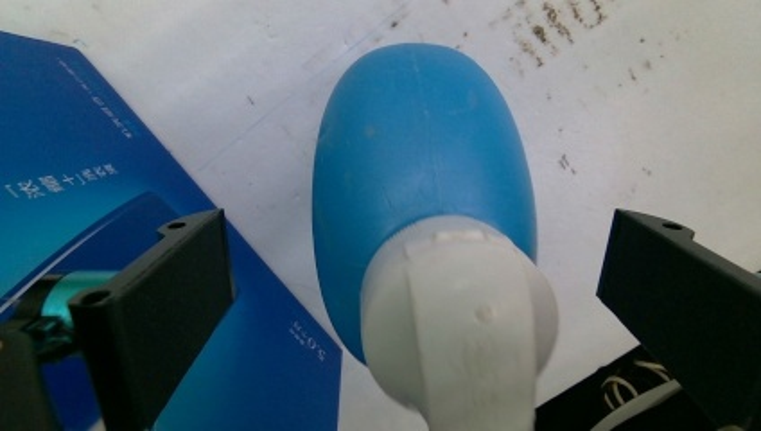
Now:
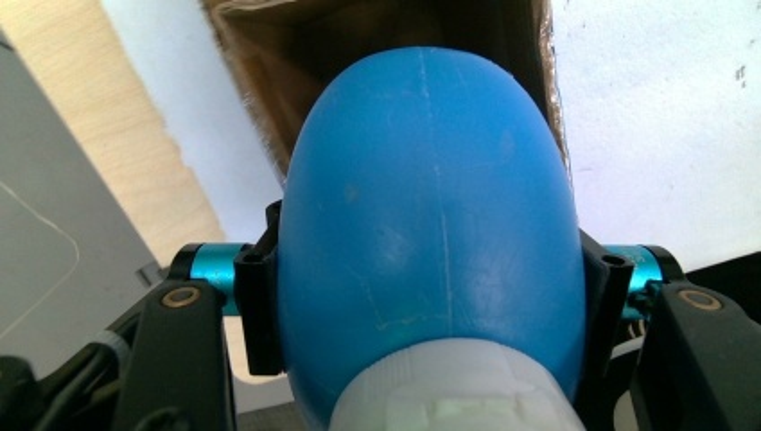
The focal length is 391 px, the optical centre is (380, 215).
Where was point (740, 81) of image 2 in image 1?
[568, 169]
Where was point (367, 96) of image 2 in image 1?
moved
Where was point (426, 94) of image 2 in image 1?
moved
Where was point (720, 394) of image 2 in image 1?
on the gripper
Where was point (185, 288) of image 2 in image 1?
on the gripper
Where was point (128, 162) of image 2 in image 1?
out of view
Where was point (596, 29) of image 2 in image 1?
hidden
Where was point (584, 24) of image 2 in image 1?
hidden
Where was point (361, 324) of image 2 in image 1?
moved
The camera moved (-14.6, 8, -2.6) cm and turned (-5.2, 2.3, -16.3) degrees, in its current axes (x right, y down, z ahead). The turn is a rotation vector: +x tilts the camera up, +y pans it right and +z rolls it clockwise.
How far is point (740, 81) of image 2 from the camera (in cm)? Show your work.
Same point in image 1: (568, 169)
Lens distortion: small
Without the rotation = (568, 169) rotated by (5.2, -2.3, 16.3) degrees = (561, 187)
Parallax in x = 561 - 740 = -179 px
Pixels from centre = 561 - 380 = 181 px
Depth = (focal length * move right - pixels from centre * move ahead) / parallax = (391 * (-14.6) - 181 * (-2.6)) / (-179) = (-5708.6 - (-470.6)) / (-179) = -5238 / (-179) = 29.3 cm
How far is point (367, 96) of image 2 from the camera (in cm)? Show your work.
Same point in image 1: it moved, so can't triangulate
Depth ≈ 8.0 cm
